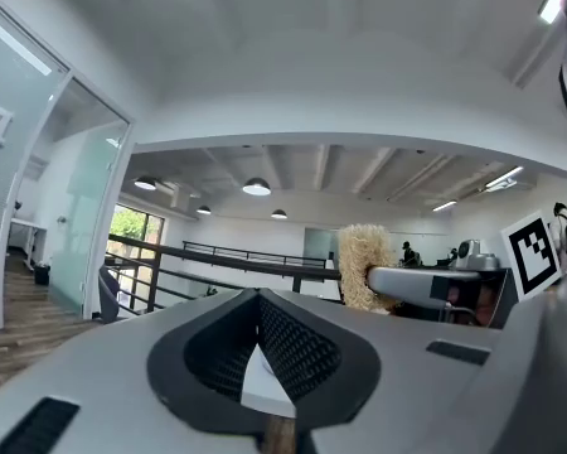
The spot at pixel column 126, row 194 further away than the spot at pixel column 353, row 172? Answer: No.
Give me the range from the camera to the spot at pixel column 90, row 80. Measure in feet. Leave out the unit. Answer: 3.1
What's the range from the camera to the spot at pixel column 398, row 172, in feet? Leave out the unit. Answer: 15.9
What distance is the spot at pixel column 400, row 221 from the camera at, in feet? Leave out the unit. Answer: 20.4
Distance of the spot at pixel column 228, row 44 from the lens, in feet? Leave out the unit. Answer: 5.8
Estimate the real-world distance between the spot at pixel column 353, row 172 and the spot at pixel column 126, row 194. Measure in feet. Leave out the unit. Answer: 21.6
